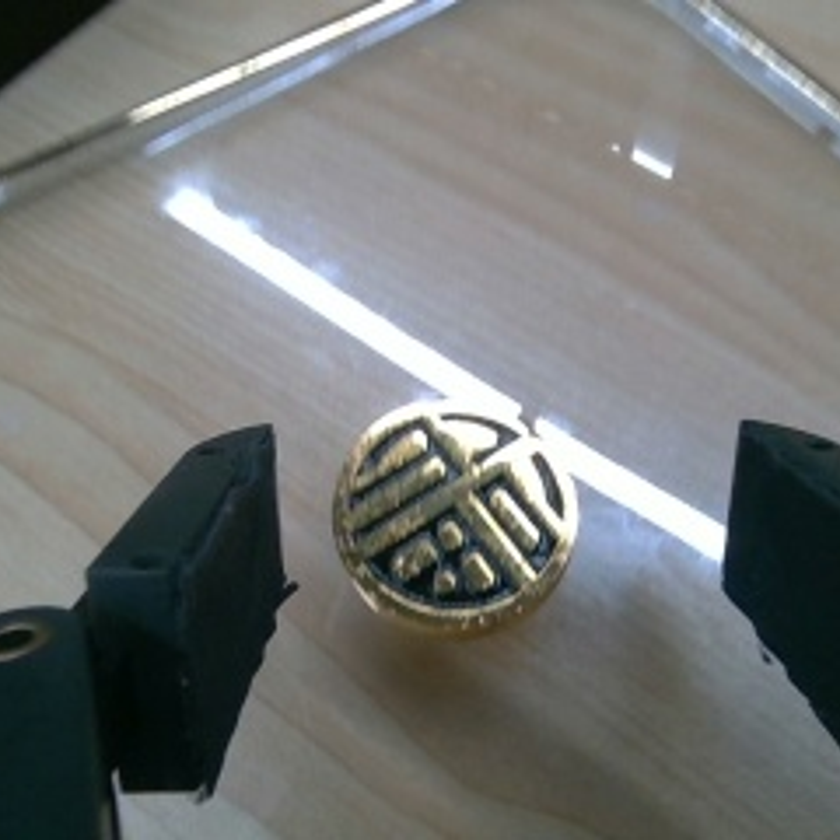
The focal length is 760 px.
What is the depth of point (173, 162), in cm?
17.2
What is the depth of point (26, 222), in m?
0.166
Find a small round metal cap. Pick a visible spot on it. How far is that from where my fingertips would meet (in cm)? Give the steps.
Where the fingertips would meet: pixel (499, 464), depth ≈ 11.2 cm
Small round metal cap: pixel (453, 498), depth ≈ 10.2 cm
Forward = object depth - fingertip depth = 10.2 - 11.2 = -1.0 cm
Right of the fingertips ≈ -0.7 cm
Down from the fingertips ≈ 0.4 cm
Distance = √(forward² + right² + down²) = √((-1.0)² + (-0.7)² + 0.4²) = 1.3 cm
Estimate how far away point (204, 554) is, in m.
0.069
